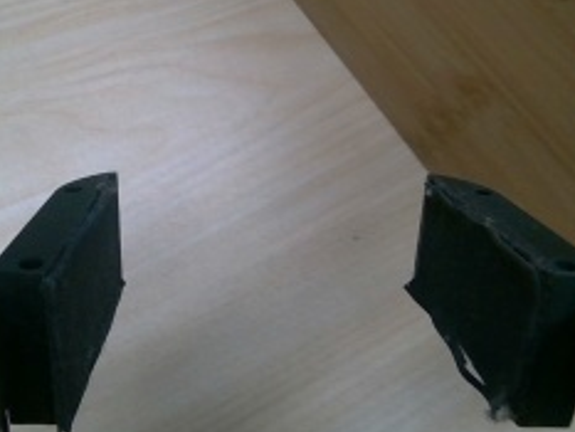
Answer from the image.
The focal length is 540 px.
Give me the range from the camera to the spot at (134, 50).
Its depth is about 16.1 cm.
Any idea how far the spot at (240, 406) is from the spot at (25, 356)?
Roughly 6.5 cm.
What is the depth value of the spot at (25, 356)?
Somewhere near 6.6 cm.
how far is the spot at (228, 391) from the spot at (571, 6) in real life
Roughly 10.6 cm in a straight line.
